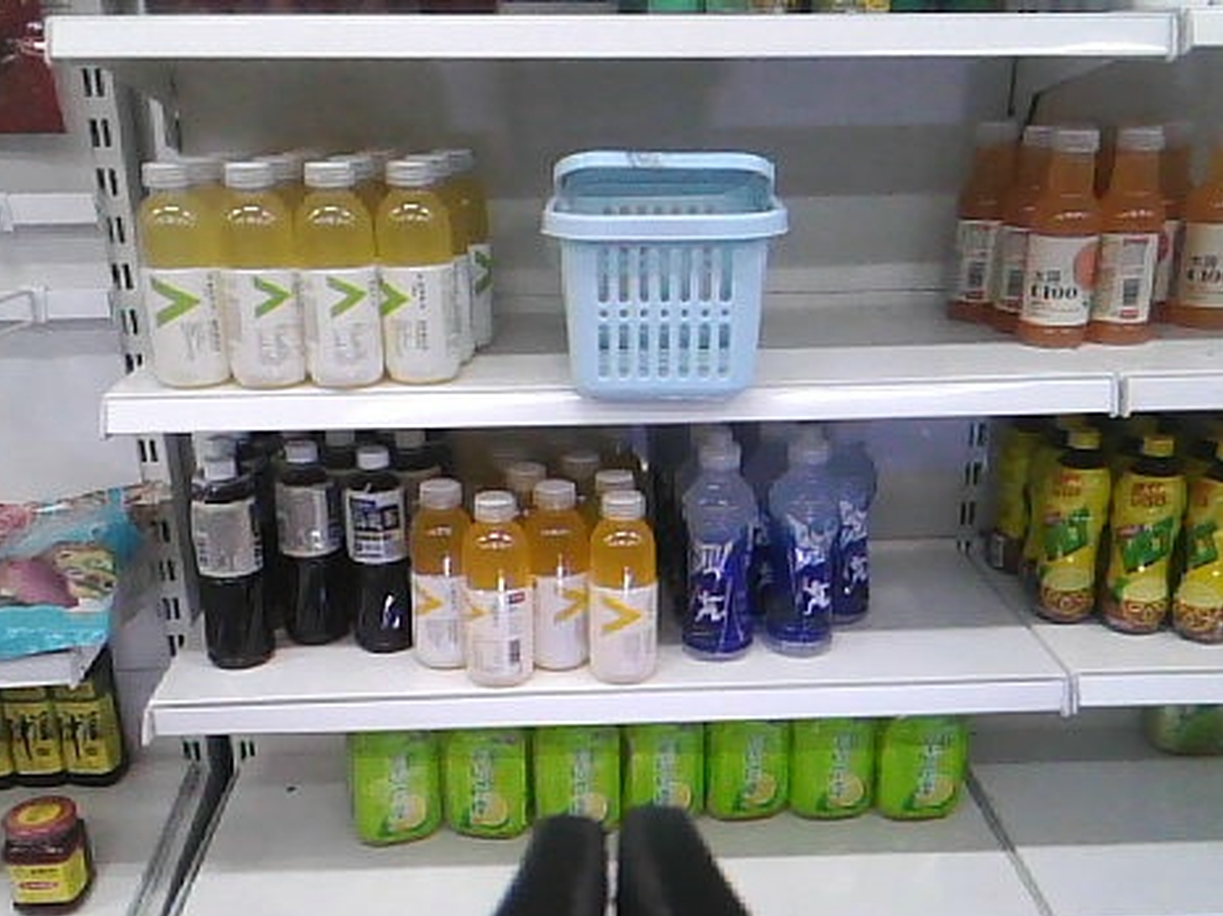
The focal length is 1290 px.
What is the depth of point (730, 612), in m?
1.284
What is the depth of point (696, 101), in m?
1.382
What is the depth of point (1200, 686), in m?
1.260
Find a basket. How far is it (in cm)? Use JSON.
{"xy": [665, 276], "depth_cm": 104.1}
